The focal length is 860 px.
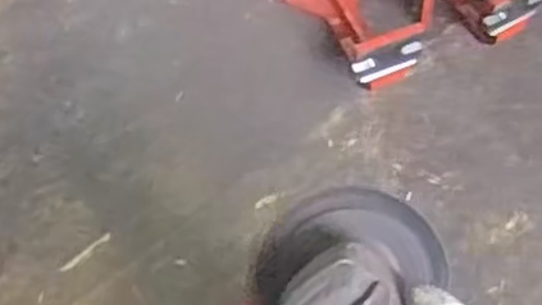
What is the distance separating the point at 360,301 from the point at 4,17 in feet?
2.157

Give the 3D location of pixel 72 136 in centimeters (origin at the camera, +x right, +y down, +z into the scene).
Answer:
(-19.1, -1.6, 84.2)

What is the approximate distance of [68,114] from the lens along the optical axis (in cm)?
85.4

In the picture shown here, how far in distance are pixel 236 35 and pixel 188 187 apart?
18.3cm

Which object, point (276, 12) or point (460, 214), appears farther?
point (276, 12)

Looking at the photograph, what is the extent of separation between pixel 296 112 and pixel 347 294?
0.476 metres

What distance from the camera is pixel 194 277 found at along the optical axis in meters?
0.756

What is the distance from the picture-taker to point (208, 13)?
906 mm

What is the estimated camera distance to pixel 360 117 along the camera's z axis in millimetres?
838

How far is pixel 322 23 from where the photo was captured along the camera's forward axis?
0.890 m

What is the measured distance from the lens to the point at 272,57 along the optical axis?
0.877 m

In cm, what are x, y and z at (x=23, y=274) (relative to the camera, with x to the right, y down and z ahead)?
(-21.5, 10.7, 76.8)

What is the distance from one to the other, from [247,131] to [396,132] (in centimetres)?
14.5

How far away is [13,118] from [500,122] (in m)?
0.477

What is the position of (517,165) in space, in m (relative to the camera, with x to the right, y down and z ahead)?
(0.236, 0.013, 0.809)

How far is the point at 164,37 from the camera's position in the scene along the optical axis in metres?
0.893

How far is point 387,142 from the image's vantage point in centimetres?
82.7

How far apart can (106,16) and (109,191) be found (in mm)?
206

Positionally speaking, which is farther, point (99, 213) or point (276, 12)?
point (276, 12)

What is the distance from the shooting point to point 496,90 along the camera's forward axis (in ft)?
2.779
